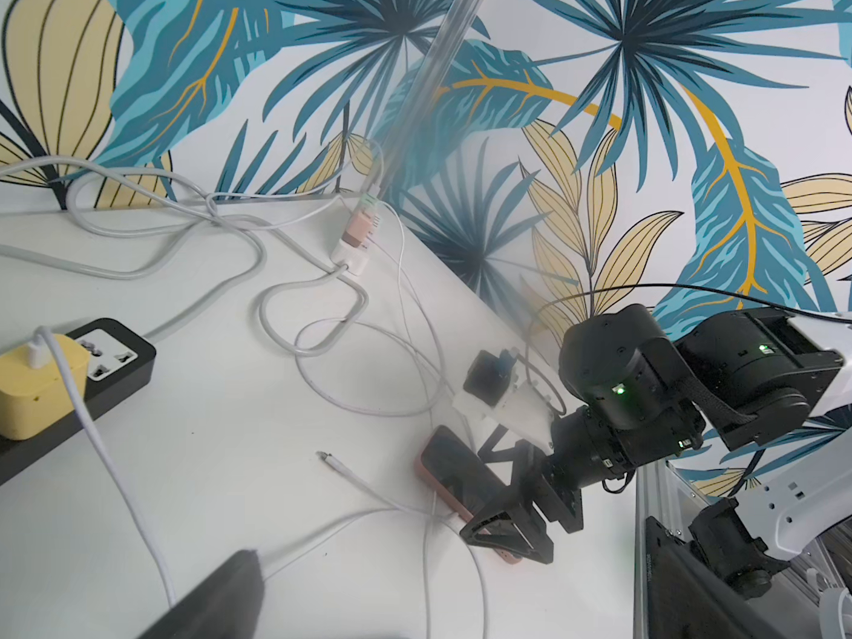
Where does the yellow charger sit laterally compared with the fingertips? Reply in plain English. I need to move sideways to line up with the yellow charger, and the move is 23.2 cm left.
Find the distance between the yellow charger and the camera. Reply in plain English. The yellow charger has a depth from the camera of 21.6 cm.
